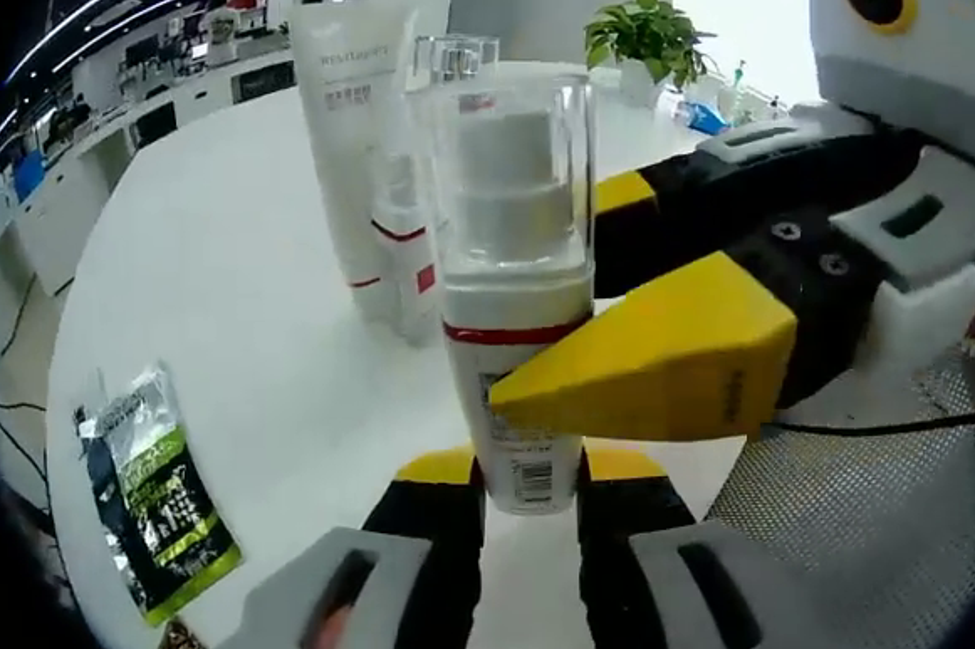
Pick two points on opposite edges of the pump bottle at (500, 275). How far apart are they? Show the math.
Real size ≈ 2.5 cm
Edge pixels: (438, 280), (594, 268)
Apparent size = √((594 - 438)² + (280 - 268)²) = 156 px
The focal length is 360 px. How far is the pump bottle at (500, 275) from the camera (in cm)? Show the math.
Depth = focal length · real size / apparent size = 360 · 2.5 / 156 = 5.8 cm
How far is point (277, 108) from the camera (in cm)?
57.5
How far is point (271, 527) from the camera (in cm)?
11.0
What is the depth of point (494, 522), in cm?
14.0
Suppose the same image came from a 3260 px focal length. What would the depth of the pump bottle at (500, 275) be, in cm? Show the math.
Depth = focal length · real size / apparent size = 3260 · 2.5 / 156 = 52.2 cm
